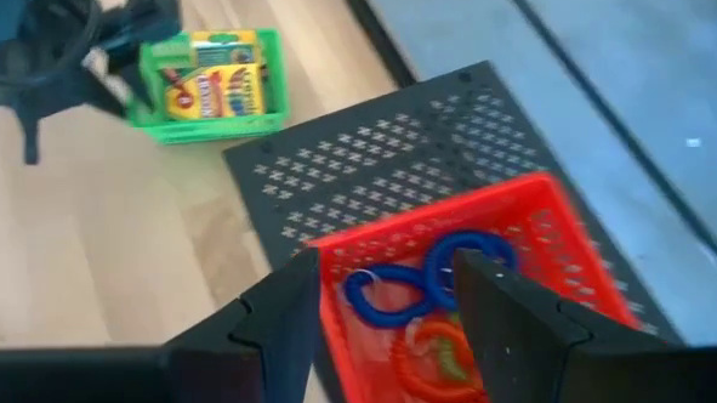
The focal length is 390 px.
the red plastic tray @ (x=551, y=225) → the surface at (x=385, y=6) length:
166.3 cm.
farther object (the red plastic tray @ (x=551, y=225) | the surface at (x=627, y=287)):
The surface at (x=627, y=287).
farther from viewpoint the surface at (x=256, y=84) vs the surface at (x=500, y=278):
The surface at (x=256, y=84).
measured distance the surface at (x=256, y=84) to the surface at (x=449, y=387):
34.3 cm.
viewer distance to the surface at (x=250, y=111):
41.7 cm.
measured depth of the surface at (x=385, y=6):
166.7 cm.
